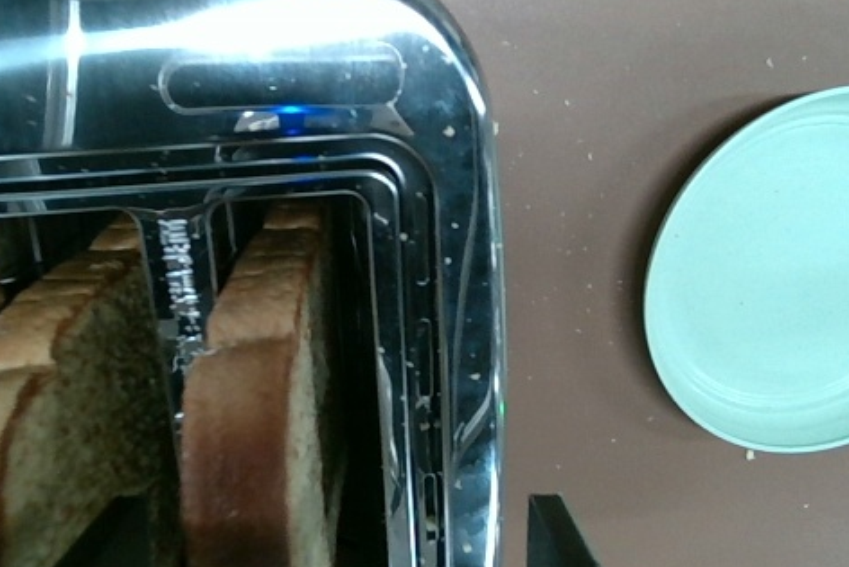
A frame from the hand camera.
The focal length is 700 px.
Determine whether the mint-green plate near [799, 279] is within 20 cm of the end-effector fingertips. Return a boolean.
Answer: False
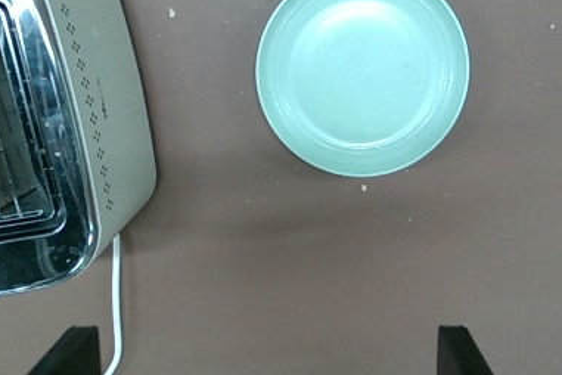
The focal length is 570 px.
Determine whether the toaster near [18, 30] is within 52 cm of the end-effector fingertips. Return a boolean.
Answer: True
